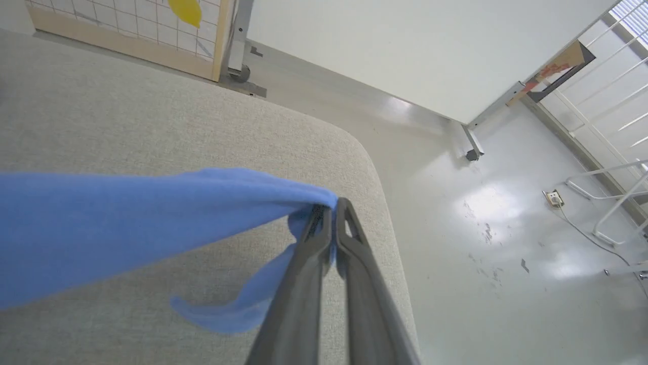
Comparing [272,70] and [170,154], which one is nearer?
[170,154]

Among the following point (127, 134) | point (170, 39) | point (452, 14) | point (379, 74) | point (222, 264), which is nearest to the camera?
point (222, 264)

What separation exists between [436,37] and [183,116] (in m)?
0.949

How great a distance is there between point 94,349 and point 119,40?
2.701ft

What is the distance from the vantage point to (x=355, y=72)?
3.203ft

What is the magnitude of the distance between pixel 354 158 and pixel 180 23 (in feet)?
2.038

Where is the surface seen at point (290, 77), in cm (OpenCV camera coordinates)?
(-12.7, -41.9, 100.6)

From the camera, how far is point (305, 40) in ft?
2.842

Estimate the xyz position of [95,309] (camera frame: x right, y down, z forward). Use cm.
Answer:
(-14.1, 8.0, 14.9)

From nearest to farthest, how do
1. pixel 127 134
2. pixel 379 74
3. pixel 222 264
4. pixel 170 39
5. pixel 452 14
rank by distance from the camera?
pixel 222 264
pixel 127 134
pixel 170 39
pixel 452 14
pixel 379 74

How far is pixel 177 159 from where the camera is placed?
0.761 ft

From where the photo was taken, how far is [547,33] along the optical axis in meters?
0.884

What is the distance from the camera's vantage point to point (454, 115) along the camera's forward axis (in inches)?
46.72

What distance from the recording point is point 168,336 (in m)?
0.160

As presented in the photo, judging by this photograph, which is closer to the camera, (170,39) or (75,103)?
(75,103)

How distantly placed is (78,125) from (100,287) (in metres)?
0.145

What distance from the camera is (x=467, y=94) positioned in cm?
109.3

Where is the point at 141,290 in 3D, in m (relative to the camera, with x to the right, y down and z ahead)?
(-0.122, 0.074, 0.165)

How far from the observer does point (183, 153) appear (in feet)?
0.784

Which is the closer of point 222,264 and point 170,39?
point 222,264

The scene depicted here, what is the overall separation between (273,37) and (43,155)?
0.820 m

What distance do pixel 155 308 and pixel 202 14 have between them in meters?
0.709

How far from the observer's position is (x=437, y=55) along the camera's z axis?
3.083 ft
